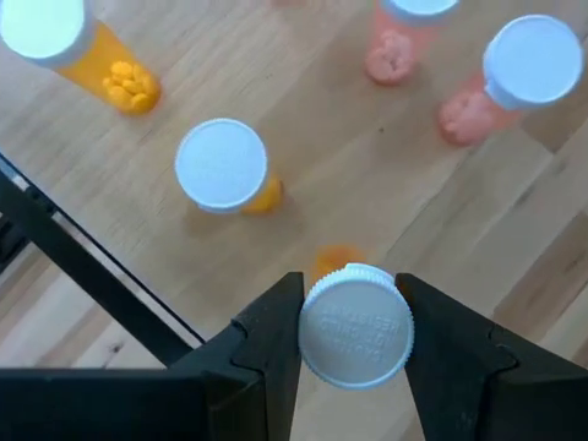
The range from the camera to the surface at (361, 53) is 7.0 inches.
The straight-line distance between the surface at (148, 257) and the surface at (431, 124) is 5.5 inches.
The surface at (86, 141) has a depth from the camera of 7.3 inches.
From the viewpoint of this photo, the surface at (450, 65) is 6.9 inches away.
